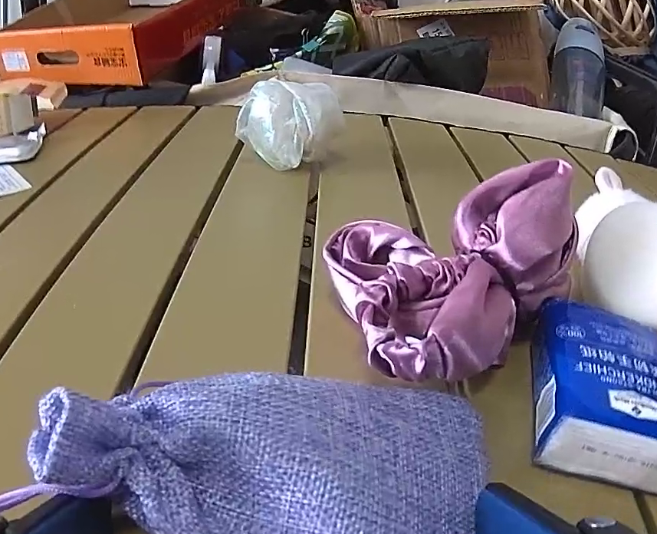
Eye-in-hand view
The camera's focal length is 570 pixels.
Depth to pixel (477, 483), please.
Depth: 15 centimeters.
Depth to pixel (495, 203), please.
Depth: 21 centimeters.
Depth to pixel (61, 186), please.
Depth: 35 centimeters.
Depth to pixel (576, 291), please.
Depth: 24 centimeters.
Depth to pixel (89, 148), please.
Depth: 43 centimeters.
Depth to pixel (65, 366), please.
Depth: 20 centimeters.
